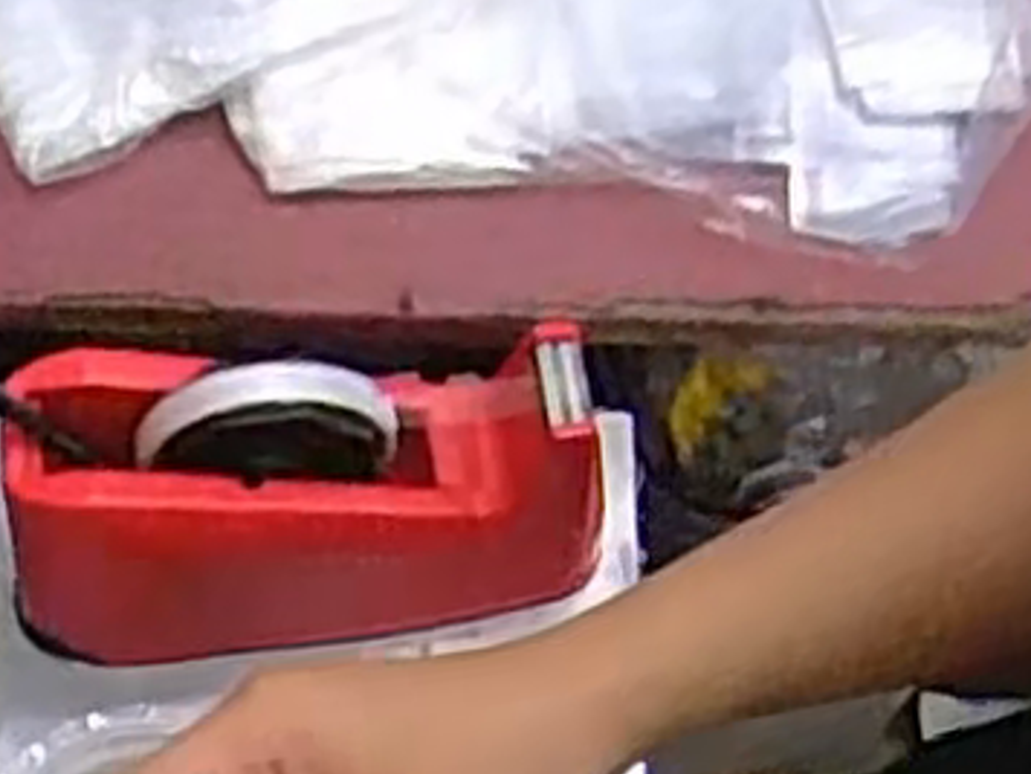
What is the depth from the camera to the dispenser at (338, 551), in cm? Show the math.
Edge pixels: (2, 505), (605, 474)
Actual span across the view ~ 20.2 cm
Span in the image = sqrt((605 - 2)**2 + (505 - 474)**2) = 604 px
Focal length ~ 1960 px
Distance from the camera = focal length * actual span / span in the image = 1960 * 20.2 / 604 = 65.5 cm
